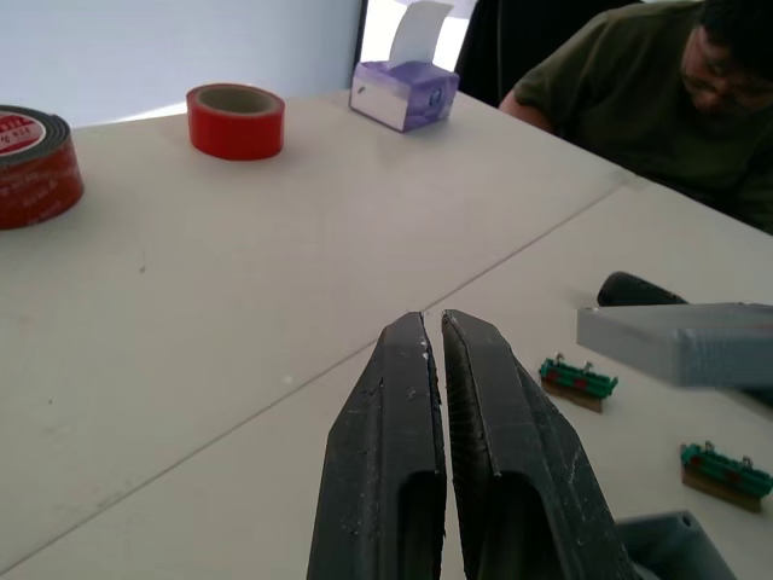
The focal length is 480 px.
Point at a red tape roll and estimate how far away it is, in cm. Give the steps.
Position in the image: (234, 119)
Endpoints: (187, 122), (284, 122)
Apparent size = 284 - 187 = 97 px
Physical size ≈ 9.3 cm
Distance from the camera = focal length × physical size / apparent size = 480 × 9.3 / 97 = 46.0 cm
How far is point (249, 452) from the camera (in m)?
0.237
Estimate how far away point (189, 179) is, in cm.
43.1
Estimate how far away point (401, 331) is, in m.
0.084
